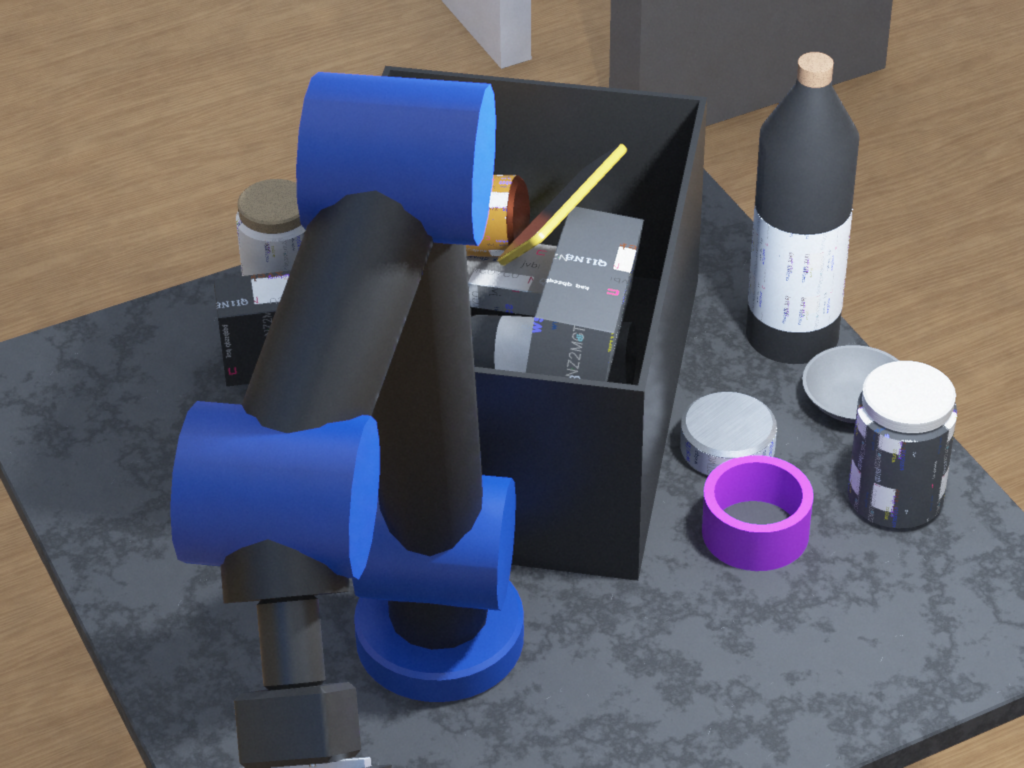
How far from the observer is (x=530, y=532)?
2087 mm

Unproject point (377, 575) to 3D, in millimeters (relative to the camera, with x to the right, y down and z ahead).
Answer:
(-105, 150, 1935)

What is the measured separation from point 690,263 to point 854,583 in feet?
1.16

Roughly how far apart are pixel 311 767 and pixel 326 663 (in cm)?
45.8

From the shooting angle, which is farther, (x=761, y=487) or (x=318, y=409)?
(x=761, y=487)

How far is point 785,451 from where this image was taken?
221.7 centimetres

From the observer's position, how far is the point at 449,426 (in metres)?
1.80

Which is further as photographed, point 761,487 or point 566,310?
point 761,487

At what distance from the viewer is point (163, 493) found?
86.13 inches

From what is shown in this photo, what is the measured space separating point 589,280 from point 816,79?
27.0cm

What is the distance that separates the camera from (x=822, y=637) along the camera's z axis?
2.05 metres

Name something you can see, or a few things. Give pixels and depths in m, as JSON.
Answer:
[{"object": "phone", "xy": [561, 205], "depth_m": 2.152}, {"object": "jar", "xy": [902, 444], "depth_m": 2.070}]

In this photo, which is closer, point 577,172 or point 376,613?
point 376,613

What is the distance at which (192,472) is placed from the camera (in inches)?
61.37

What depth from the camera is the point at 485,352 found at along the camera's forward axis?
2.14 meters

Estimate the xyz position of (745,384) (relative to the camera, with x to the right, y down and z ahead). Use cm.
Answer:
(21.6, 0.0, 228.3)

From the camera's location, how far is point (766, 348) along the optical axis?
2.30 meters

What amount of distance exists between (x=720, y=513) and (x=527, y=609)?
0.18 m
